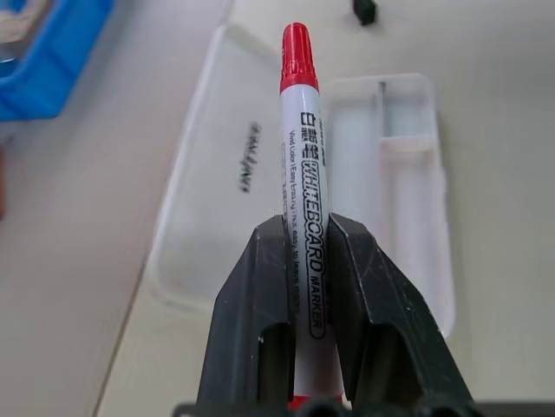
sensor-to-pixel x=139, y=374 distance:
23 centimetres
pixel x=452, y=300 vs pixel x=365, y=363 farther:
Pixel x=452, y=300
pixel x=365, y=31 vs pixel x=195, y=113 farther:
Pixel x=365, y=31
